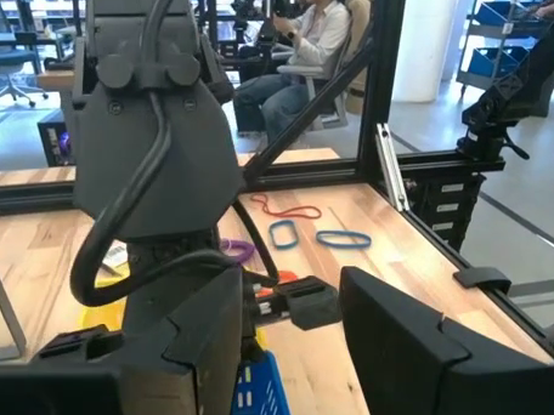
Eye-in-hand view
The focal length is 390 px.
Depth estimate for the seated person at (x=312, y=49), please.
199.4 cm or so.
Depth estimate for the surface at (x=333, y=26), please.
196.1 cm or so.
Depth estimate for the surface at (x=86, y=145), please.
14.3 cm or so.
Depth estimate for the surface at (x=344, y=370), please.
35.3 cm or so.
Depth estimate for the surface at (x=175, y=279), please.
19.3 cm or so.
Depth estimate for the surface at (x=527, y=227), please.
226.9 cm or so.
